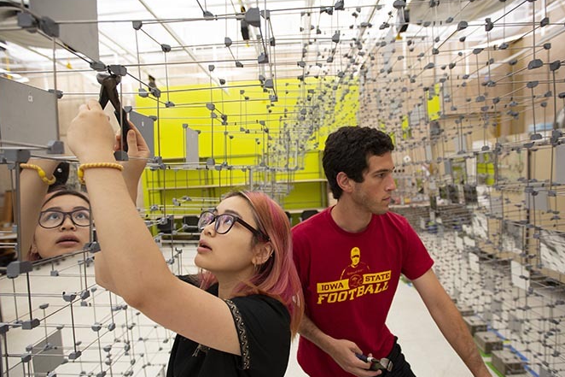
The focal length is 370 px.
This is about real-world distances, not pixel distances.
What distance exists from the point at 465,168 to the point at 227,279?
243cm

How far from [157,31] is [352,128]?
15.7ft

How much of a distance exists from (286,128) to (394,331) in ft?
6.25

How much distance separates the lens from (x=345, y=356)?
3.56ft

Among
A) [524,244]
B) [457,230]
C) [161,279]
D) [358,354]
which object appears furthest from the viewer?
[457,230]

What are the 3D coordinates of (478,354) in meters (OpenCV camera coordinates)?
(0.65, 0.55, 1.20)

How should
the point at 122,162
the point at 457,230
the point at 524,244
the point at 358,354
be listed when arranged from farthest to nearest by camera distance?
the point at 457,230
the point at 524,244
the point at 358,354
the point at 122,162

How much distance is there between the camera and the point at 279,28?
5.01 m

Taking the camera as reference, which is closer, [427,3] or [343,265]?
[343,265]

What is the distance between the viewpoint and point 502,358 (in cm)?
222

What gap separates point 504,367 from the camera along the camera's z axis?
218 cm

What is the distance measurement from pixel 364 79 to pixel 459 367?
2.77m

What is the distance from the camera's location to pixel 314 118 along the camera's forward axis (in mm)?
3345

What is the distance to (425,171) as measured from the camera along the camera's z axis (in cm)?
371

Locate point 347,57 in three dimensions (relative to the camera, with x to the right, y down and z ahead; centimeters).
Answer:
(47, -93, 269)

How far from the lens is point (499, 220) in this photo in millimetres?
2378

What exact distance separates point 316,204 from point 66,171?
6696 mm

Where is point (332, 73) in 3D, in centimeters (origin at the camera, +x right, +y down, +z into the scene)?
(57, -131, 429)

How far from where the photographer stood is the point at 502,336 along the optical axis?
2554 millimetres

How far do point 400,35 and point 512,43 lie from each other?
3.15 feet

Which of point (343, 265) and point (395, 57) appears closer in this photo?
point (343, 265)

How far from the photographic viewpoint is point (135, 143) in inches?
33.8

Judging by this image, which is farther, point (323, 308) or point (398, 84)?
point (398, 84)
